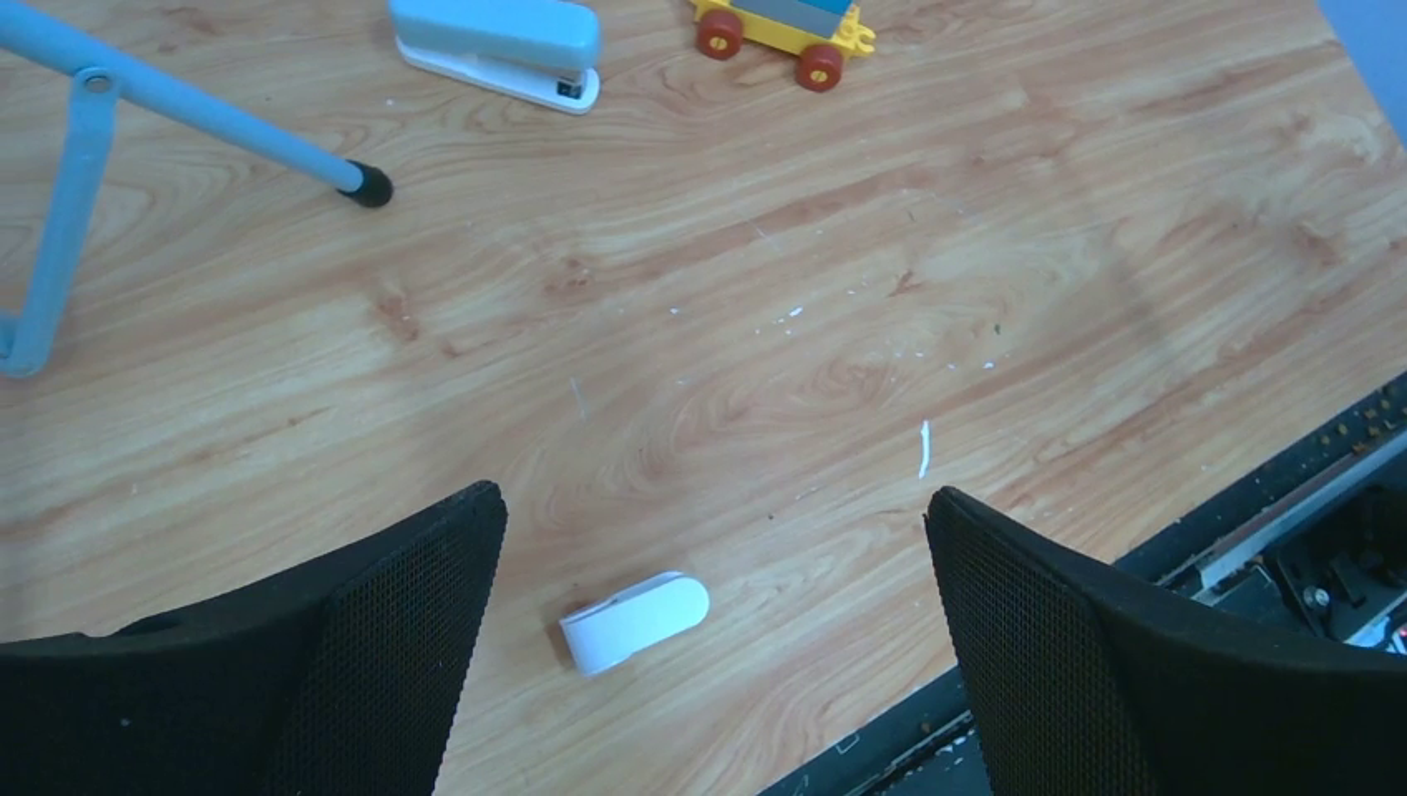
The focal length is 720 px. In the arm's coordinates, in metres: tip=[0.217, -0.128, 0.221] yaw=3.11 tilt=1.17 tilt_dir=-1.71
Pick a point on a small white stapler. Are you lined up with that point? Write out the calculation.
Small white stapler: pixel (510, 45)
Spot straight below the gripper: (606, 562)
Error right in the image: about -0.070 m
Error up in the image: about 0.244 m
Image right, in the arm's axes = (cos(yaw), sin(yaw)) = (cos(3.11), sin(3.11)) = (-1.000, 0.032)
Image up, in the arm's axes = (-sin(yaw), cos(yaw)) = (-0.032, -1.000)
Move = error right * image right + error up * image up = -0.070 * (-1.000, 0.032) + 0.244 * (-0.032, -1.000) = (0.062, -0.246) m
New position = tip + move = (0.217, -0.128) + (0.062, -0.246) = (0.279, -0.374) m
Length of the move = sqrt(0.062^2 + (-0.246)^2) = 0.254 m
Lined up (within 0.02 m)? 0.254 >= 0.02, so no
